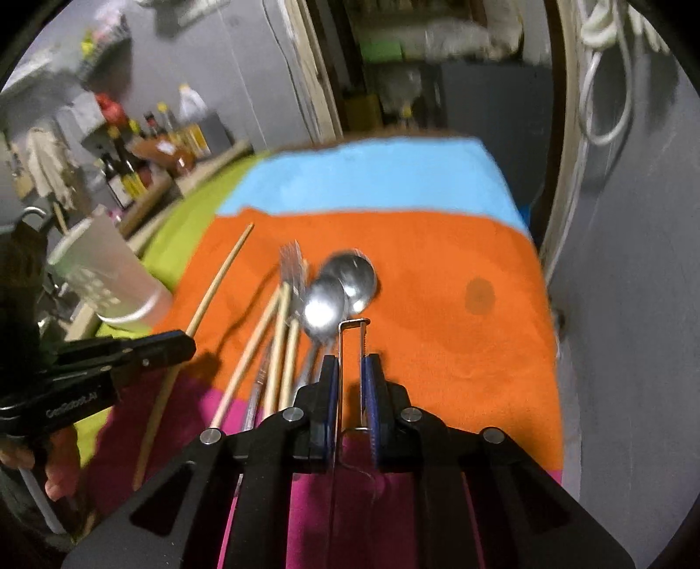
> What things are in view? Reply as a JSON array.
["gripper", "chopsticks", "fork", "spoons", "metal wire utensil", "white cup", "striped cloth", "bottles", "gloves", "hand"]
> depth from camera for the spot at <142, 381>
18.1 centimeters
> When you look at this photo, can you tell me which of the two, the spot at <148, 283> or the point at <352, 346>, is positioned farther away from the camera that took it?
the spot at <148, 283>
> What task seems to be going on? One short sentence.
Grippers are being used to sort utensils on a cloth-covered table.
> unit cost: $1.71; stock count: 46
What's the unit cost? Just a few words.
$1.71
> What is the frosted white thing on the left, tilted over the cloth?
a cup
